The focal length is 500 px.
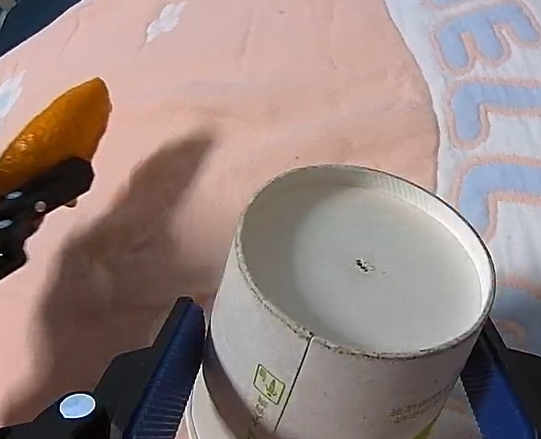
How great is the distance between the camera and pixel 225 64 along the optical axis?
0.323 metres

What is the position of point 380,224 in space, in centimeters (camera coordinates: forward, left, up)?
(10.3, -2.3, -0.1)

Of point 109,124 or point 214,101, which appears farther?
point 109,124

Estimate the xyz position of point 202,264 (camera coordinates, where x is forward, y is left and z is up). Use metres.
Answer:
(0.252, 0.035, -0.023)

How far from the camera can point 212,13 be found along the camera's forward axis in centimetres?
36.6

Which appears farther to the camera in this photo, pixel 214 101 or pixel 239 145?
pixel 214 101

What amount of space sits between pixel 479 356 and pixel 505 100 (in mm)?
158

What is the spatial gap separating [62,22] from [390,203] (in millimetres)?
564

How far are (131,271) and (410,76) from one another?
18.7 centimetres

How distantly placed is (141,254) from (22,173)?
82 mm

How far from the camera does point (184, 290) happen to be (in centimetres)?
25.0

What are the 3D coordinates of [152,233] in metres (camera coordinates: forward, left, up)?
(0.281, 0.068, -0.008)

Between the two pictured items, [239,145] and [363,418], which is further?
[239,145]

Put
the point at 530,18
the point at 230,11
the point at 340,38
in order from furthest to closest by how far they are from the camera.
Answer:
the point at 230,11
the point at 340,38
the point at 530,18

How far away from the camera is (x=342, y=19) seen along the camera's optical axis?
0.949ft

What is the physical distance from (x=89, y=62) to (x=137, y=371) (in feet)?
1.363

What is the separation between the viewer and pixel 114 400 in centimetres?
8.0

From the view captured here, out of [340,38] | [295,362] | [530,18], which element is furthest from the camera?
[340,38]

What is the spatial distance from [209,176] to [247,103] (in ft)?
0.170

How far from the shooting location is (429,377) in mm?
85

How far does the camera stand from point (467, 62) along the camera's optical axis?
0.231m

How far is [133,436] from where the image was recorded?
7.4cm

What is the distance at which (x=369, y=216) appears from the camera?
0.104m
